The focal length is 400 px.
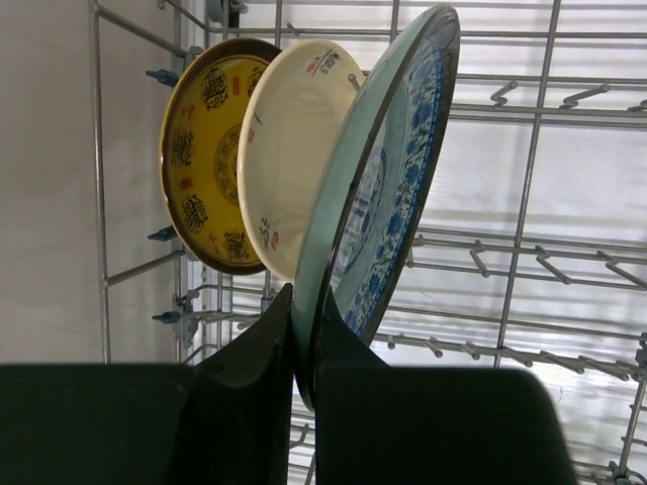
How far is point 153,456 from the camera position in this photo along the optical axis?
0.098 feet

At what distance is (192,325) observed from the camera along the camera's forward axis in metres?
0.323

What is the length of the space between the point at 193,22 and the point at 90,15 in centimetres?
11.0

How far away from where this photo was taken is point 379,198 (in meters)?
0.188

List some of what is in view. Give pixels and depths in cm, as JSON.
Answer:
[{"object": "cream plate", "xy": [288, 167], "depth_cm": 24.7}, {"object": "held blue-green plate", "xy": [389, 202], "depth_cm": 19.8}, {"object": "yellow plate", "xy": [202, 172], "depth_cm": 24.1}]

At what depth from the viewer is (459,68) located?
30.8 centimetres

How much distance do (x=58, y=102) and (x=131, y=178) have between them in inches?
3.81

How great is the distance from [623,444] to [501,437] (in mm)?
434

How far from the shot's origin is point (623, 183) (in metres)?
0.308

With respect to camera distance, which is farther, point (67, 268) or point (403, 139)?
point (67, 268)

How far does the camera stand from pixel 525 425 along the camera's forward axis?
0.101ft

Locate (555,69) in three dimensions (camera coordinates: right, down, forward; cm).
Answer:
(17.7, -13.5, 29.9)

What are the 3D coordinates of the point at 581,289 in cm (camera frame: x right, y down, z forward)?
(21.5, 3.6, 32.7)

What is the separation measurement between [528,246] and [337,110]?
0.630 ft

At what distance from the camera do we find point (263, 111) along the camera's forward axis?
0.214 m

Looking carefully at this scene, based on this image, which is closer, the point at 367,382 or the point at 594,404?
the point at 367,382

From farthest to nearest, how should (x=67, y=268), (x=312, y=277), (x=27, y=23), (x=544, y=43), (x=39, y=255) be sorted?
(x=544, y=43), (x=67, y=268), (x=39, y=255), (x=27, y=23), (x=312, y=277)

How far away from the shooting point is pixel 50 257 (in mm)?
255
